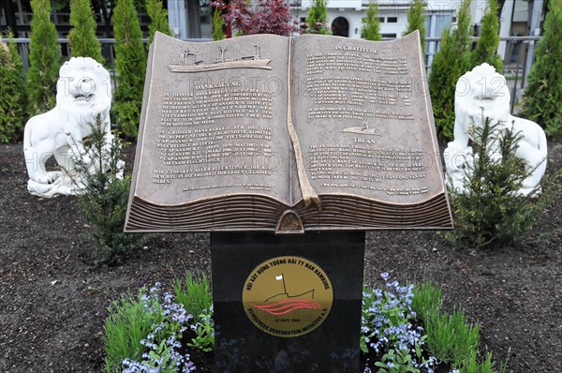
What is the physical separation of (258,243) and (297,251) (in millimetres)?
217

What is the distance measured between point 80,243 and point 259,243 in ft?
9.50

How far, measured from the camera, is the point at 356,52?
3.14 metres

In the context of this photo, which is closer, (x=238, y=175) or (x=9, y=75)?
(x=238, y=175)

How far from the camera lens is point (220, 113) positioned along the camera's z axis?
9.37 ft

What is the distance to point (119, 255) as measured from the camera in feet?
15.5

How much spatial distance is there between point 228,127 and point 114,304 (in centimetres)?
176

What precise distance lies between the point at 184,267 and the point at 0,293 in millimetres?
1462

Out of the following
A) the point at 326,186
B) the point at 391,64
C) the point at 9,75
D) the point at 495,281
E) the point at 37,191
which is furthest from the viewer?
the point at 9,75

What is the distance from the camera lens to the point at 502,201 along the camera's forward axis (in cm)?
461

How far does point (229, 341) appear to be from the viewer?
3.14 metres

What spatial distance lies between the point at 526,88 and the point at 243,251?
7679mm

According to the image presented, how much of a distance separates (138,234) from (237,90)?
7.54 ft

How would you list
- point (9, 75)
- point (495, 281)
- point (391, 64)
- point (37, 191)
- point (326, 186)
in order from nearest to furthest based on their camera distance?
point (326, 186)
point (391, 64)
point (495, 281)
point (37, 191)
point (9, 75)

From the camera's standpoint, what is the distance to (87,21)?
8414 millimetres

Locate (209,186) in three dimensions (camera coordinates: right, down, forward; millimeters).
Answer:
(-352, 2, 2604)

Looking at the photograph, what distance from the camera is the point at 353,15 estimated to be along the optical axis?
62.9 feet

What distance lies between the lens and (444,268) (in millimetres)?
4633

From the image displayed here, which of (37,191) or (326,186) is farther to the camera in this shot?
(37,191)

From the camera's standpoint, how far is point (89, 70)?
5.92 metres

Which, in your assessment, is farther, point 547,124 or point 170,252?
point 547,124

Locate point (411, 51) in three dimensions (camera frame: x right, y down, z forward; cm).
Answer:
(78, -81, 317)

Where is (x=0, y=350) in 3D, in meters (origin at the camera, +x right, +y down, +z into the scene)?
(-1.86, 1.09, 3.51)
